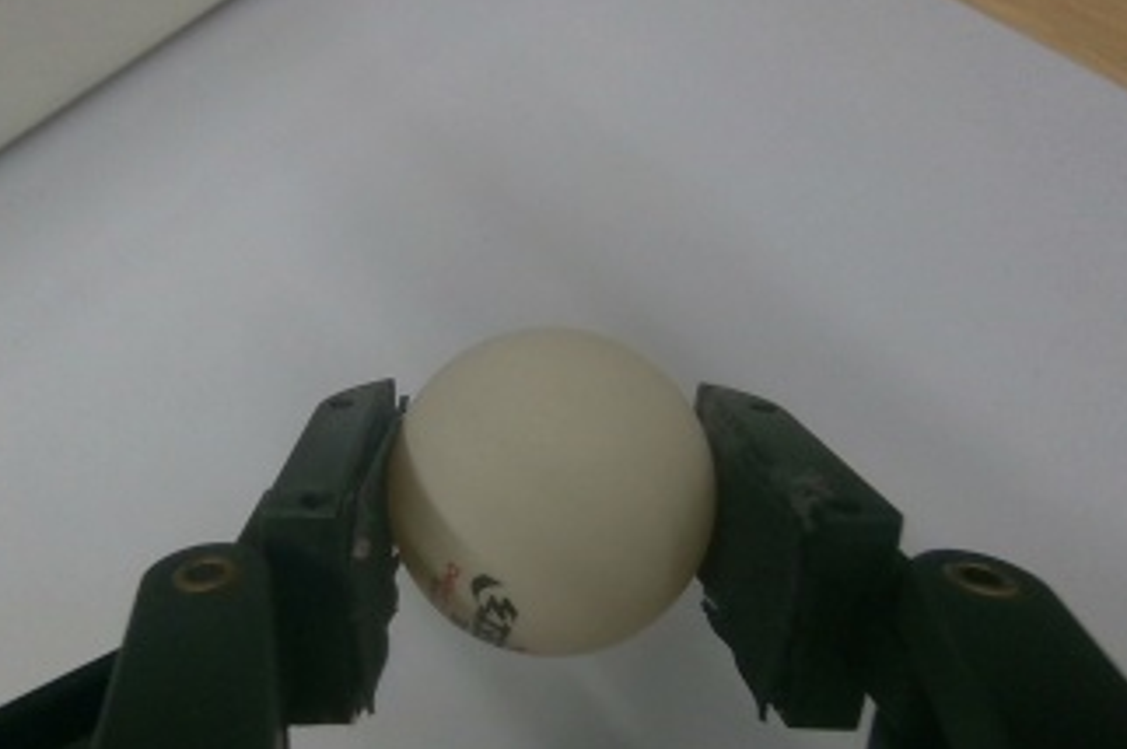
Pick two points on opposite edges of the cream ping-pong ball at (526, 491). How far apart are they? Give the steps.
True span ~ 3.8 cm
Endpoints: (390, 491), (715, 491)
Span in pixels = 715 - 390 = 325 px
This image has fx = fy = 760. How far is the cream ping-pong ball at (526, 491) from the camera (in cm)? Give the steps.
Distance = focal length * true span / span in pixels = 760 * 3.8 / 325 = 8.9 cm
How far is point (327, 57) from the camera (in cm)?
22.6
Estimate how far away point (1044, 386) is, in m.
0.175
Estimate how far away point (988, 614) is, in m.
0.063
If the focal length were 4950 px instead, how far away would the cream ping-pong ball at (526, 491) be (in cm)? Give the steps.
Distance = focal length * true span / span in pixels = 4950 * 3.8 / 325 = 57.9 cm
